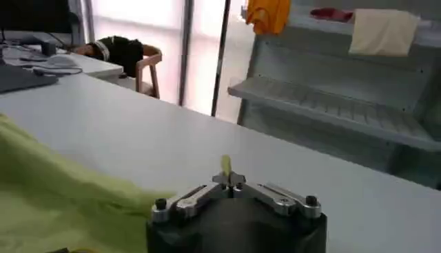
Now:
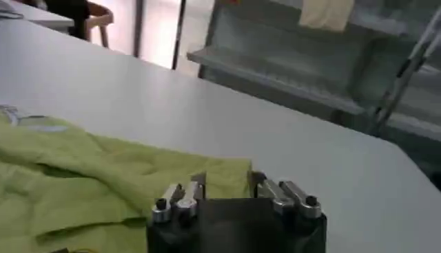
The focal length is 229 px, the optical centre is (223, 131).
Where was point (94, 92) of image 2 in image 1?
[122, 153]
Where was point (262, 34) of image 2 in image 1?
[307, 62]
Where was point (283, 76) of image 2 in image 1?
[334, 107]
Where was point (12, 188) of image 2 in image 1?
out of view
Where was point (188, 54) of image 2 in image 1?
[229, 89]
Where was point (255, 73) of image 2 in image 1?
[300, 107]
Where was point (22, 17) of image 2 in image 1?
[81, 71]
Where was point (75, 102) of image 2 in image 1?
[101, 167]
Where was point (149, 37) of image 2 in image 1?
[195, 71]
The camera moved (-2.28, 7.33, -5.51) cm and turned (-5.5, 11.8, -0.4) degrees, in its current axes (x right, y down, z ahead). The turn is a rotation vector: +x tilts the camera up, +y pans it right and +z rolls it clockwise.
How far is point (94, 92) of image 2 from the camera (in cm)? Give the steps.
Match in image 1: (122, 153)
Lens distortion: small
Without the rotation = (122, 153) rotated by (5.5, -11.8, 0.4) degrees = (60, 131)
Disparity in y = 131 - 92 = 39 px
Pixels from centre = 131 - 131 = 0 px
Depth = (focal length * move down - pixels from centre * move ahead) / disparity = (229 * 7.33 - 0 * (-5.51)) / 39 = (1678.57 - 0) / 39 = 1678.57 / 39 = 43.0 cm
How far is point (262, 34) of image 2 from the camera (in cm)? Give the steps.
Match in image 1: (307, 62)
Lens distortion: small
Without the rotation = (307, 62) rotated by (5.5, -11.8, 0.4) degrees = (259, 42)
Disparity in y = 42 - 34 = 8 px, too small to triangulate
Depth by eye ~ 138.5 cm
